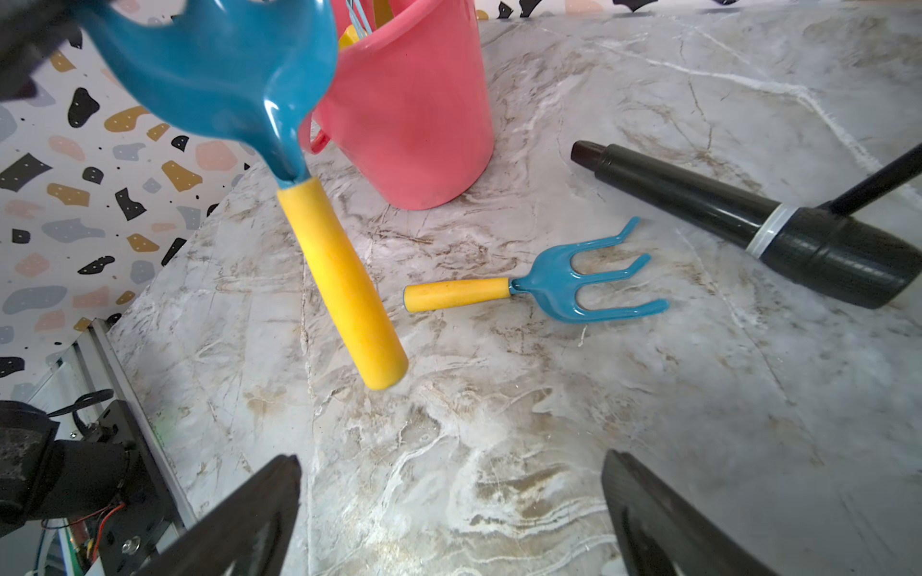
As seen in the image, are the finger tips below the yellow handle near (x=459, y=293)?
Yes.
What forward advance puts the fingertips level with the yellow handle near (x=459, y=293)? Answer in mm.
Around 200 millimetres forward.
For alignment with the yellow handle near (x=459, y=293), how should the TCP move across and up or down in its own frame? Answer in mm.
Go 2 millimetres right and 50 millimetres down.
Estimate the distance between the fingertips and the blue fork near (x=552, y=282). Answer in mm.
I estimate 207 millimetres.
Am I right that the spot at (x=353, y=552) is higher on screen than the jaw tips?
No.
